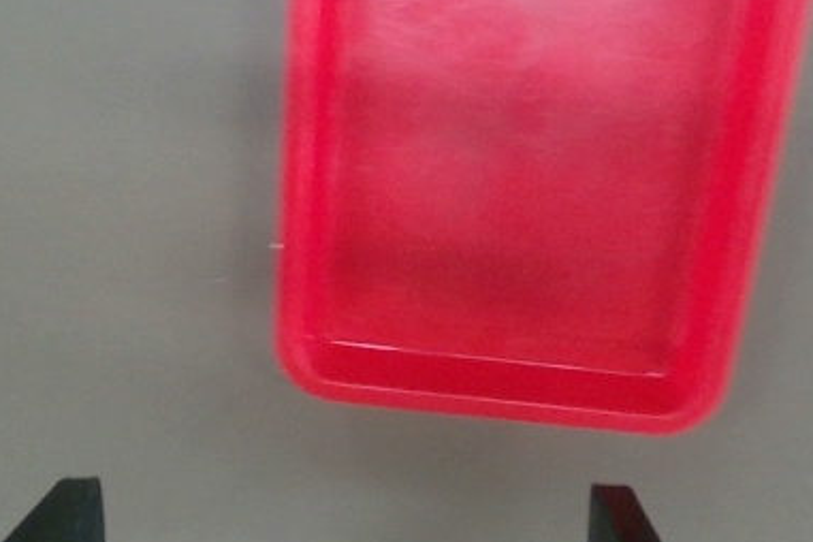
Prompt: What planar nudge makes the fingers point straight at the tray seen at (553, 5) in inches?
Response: right by 3.6 inches; up by 5.2 inches

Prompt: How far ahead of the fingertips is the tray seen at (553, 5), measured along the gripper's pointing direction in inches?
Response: approximately 11.8 inches

